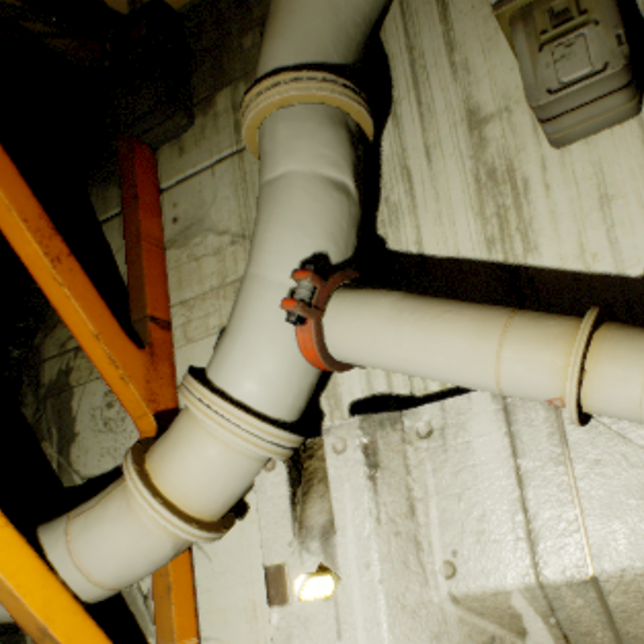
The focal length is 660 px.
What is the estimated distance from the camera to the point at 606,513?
2345 millimetres

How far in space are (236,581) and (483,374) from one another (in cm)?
201

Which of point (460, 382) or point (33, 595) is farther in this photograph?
point (33, 595)

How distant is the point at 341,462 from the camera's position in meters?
2.93

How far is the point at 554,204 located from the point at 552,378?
1.12 m

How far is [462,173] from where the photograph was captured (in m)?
3.45

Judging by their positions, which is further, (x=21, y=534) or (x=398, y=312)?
(x=21, y=534)

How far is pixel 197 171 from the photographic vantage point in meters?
4.56

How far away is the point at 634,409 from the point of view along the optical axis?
2.18 metres

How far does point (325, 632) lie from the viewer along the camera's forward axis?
2753 mm

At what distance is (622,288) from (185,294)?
8.74ft

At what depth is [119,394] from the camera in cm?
400

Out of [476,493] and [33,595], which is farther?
[33,595]

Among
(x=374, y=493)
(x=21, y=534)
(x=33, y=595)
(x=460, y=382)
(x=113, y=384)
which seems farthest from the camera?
(x=113, y=384)

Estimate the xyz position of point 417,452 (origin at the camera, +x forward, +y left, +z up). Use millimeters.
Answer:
(2869, -432, -590)

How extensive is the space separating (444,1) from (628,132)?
1.34 meters

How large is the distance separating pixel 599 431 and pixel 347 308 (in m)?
1.18

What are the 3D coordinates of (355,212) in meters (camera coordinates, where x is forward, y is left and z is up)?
(3.23, -0.18, 0.49)

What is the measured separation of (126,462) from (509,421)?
176 centimetres

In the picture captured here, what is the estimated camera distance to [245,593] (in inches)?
140

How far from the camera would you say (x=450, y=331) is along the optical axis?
2588 millimetres

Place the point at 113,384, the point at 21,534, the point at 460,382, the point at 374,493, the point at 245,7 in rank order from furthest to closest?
the point at 245,7, the point at 113,384, the point at 21,534, the point at 374,493, the point at 460,382

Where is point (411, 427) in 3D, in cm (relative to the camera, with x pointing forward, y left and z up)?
(292, -41, -49)
